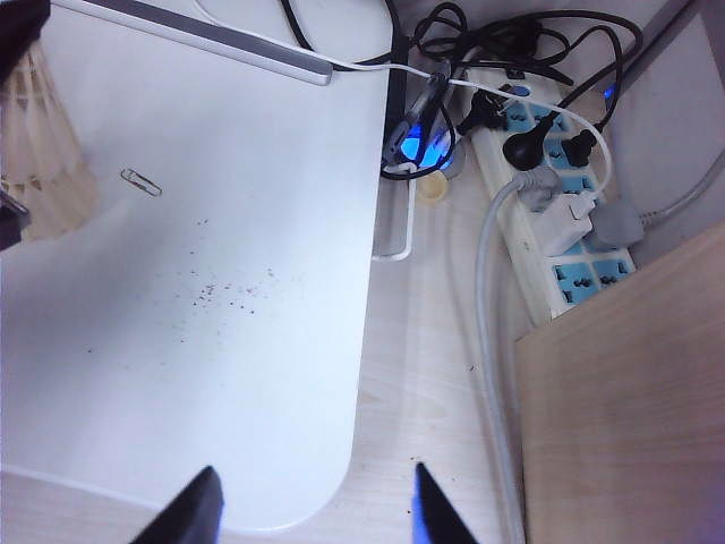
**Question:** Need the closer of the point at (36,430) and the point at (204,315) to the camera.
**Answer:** the point at (36,430)

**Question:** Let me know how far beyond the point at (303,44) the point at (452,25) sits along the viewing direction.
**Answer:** around 9.0 cm

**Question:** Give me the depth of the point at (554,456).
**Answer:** around 33.8 cm

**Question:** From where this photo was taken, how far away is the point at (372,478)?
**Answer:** around 34.2 cm

